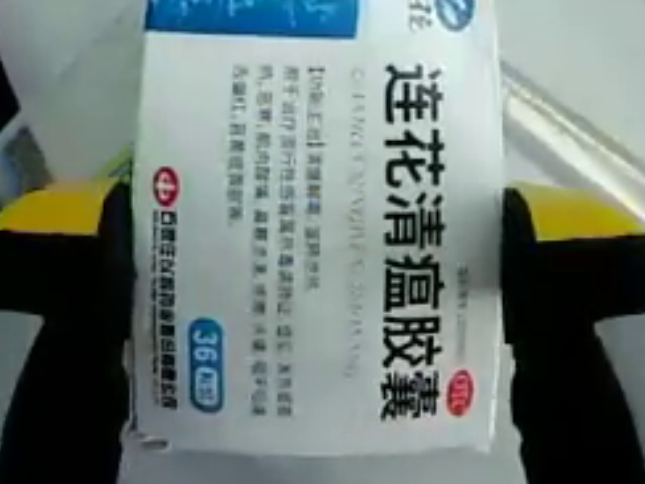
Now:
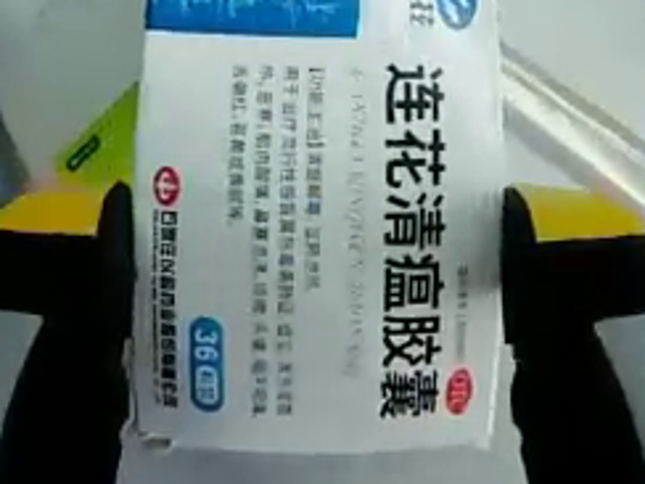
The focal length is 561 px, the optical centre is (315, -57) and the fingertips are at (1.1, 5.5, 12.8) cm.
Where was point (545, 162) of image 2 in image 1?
[547, 175]
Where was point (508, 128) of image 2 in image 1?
[509, 138]
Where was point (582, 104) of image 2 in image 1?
[583, 123]
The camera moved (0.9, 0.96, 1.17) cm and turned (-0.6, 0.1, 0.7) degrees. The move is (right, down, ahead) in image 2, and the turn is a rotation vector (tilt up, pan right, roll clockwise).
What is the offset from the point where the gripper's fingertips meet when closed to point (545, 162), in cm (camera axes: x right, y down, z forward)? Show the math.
Same point in image 1: (547, 175)
Lens distortion: too large to triangulate
Estimated depth ≈ 14.9 cm
Right of the camera ≈ 6.9 cm
Down from the camera ≈ 6.6 cm
Offset = (right, down, depth) - fingertips = (6.9, 6.6, 14.9) - (1.1, 5.5, 12.8) = (5.8, 1.1, 2.1) cm
Is that point where the fingertips would close? no
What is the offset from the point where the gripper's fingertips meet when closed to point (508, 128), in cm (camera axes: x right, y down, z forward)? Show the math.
Same point in image 1: (509, 138)
Lens distortion: too large to triangulate
Estimated depth ≈ 15.8 cm
Right of the camera ≈ 5.9 cm
Down from the camera ≈ 5.7 cm
Offset = (right, down, depth) - fingertips = (5.9, 5.7, 15.8) - (1.1, 5.5, 12.8) = (4.8, 0.2, 3.0) cm
Is that point where the fingertips would close? no
